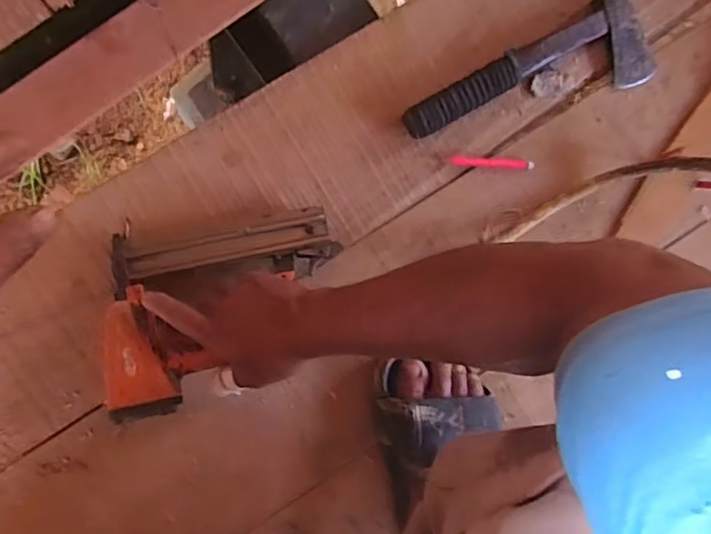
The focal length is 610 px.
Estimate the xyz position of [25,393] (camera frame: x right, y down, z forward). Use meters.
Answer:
(-0.324, 0.124, 0.578)

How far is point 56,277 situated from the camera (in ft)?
1.882

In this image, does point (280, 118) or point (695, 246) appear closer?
point (280, 118)

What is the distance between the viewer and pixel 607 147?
2.207 feet

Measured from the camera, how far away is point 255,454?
620mm

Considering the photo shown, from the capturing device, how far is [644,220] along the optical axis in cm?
69.7

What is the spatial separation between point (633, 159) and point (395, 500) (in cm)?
43.8

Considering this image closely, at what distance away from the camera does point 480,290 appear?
1.196ft

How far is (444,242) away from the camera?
0.642 m

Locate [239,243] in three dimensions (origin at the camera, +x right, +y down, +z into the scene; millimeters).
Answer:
(-112, -22, 583)

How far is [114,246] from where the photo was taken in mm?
583

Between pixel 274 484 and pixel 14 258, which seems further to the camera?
pixel 274 484

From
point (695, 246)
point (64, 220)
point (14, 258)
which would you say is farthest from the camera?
point (695, 246)

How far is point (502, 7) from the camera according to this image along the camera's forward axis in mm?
669

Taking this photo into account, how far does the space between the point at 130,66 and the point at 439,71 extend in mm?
317

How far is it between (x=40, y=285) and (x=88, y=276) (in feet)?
0.149

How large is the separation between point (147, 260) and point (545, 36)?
1.558ft

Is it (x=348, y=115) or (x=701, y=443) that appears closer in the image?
(x=701, y=443)

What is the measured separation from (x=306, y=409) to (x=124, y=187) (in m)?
0.291

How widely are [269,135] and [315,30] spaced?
0.124m

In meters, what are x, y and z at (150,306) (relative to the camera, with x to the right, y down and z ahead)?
(-0.188, 0.036, 0.547)

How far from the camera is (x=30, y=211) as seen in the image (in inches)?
12.31

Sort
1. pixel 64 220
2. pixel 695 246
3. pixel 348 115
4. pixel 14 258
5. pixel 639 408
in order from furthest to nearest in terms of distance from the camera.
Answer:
pixel 695 246 → pixel 348 115 → pixel 64 220 → pixel 14 258 → pixel 639 408
